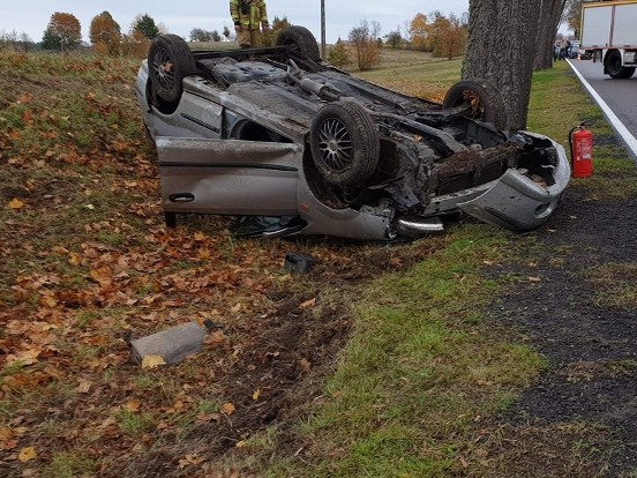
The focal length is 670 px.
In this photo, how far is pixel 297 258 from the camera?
4872mm

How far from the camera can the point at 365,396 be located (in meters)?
2.79

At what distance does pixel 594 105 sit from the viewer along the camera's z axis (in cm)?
1131

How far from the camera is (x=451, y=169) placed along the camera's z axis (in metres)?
4.65

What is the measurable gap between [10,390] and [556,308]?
2.82 meters

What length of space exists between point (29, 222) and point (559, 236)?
412 centimetres

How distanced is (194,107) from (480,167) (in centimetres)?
265

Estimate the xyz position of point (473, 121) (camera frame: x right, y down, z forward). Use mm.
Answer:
(1274, -961, 5394)

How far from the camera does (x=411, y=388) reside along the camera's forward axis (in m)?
2.79

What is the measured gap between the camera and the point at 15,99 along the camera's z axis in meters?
7.71

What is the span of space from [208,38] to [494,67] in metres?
40.3

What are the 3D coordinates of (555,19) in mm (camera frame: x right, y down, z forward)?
(8296, -7700, 22789)

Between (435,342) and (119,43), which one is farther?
(119,43)

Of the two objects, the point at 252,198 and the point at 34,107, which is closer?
the point at 252,198

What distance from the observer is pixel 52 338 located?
408 cm

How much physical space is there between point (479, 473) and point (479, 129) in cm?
366

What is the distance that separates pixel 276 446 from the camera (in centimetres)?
264

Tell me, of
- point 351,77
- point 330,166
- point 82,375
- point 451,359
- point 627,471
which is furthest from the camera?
point 351,77

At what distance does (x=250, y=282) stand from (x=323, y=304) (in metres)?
0.89

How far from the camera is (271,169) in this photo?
5104mm

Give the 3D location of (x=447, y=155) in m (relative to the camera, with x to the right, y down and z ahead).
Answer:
(0.95, -0.62, 4.89)

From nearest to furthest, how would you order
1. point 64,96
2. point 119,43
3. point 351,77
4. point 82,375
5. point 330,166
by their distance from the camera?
point 82,375, point 330,166, point 351,77, point 64,96, point 119,43
